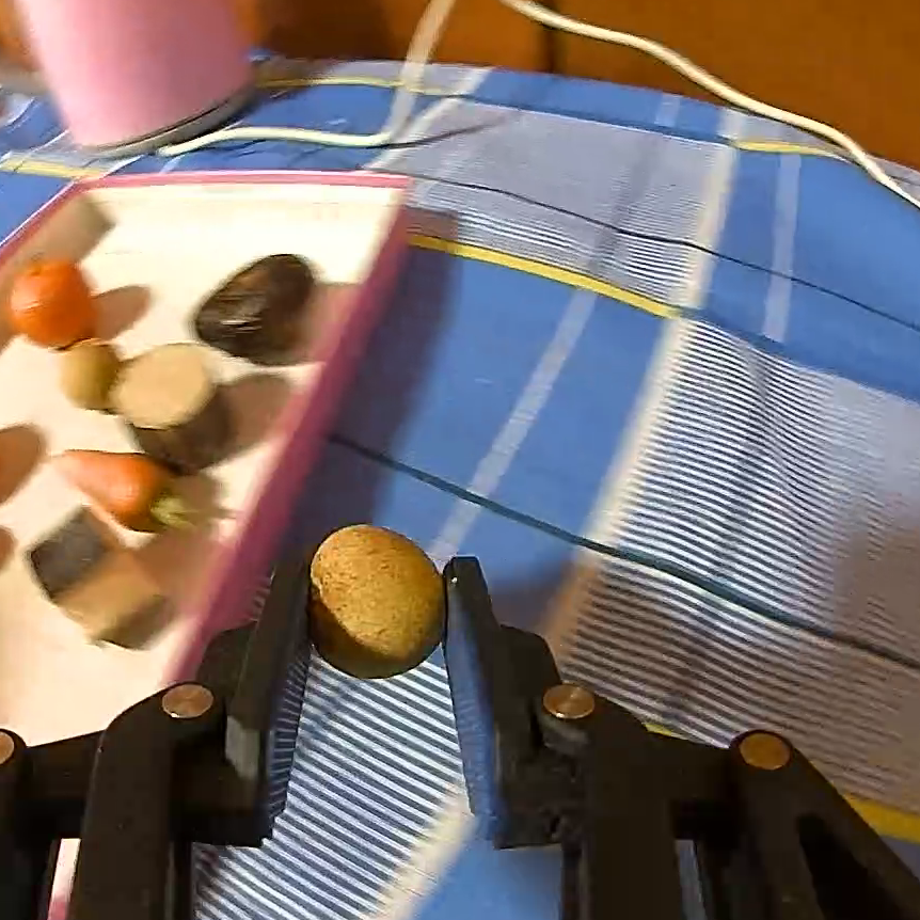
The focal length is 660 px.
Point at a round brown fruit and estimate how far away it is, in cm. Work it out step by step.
Location: (375, 599)
Endpoints: (376, 527), (376, 679)
Apparent size = 679 - 527 = 152 px
Real size ~ 2.7 cm
Depth = focal length * real size / apparent size = 660 * 2.7 / 152 = 11.7 cm
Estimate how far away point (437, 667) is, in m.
0.159
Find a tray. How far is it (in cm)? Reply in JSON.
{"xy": [326, 382], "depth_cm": 20.3}
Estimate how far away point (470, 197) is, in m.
0.303
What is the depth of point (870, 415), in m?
0.188
